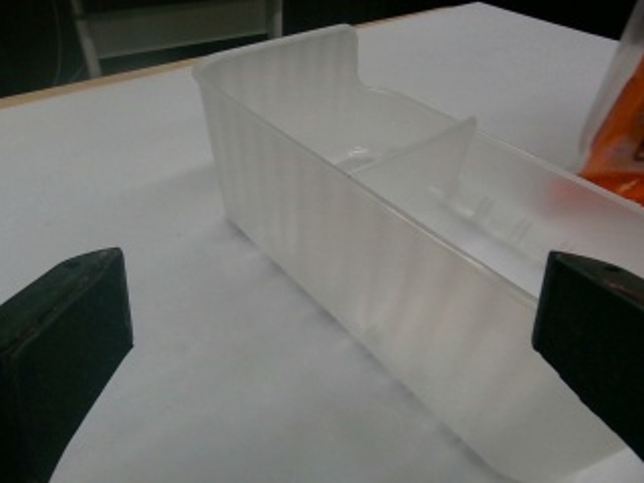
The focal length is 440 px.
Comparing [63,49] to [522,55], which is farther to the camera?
[63,49]

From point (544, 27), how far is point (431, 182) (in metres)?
0.48

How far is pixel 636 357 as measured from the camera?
74 mm

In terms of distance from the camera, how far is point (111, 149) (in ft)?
1.05

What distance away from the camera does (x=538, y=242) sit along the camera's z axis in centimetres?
25.8

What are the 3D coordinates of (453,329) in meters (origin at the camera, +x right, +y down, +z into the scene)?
(0.044, 0.029, 0.149)

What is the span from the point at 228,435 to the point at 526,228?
0.20 meters

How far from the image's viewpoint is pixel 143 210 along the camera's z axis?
0.27 metres

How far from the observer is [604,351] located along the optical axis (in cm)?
8.0

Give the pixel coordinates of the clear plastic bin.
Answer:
(387, 242)

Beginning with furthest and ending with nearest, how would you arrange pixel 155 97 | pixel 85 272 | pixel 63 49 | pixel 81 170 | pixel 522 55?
1. pixel 63 49
2. pixel 522 55
3. pixel 155 97
4. pixel 81 170
5. pixel 85 272

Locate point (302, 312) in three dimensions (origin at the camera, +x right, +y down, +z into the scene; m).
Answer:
(-0.010, 0.036, 0.223)

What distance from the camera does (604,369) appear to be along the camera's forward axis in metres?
0.08

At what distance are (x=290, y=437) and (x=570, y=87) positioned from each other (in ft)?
1.48

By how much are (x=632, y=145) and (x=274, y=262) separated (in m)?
0.23

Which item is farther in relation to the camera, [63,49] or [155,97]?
[63,49]

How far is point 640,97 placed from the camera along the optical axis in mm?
266

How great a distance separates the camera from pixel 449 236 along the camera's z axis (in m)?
0.28
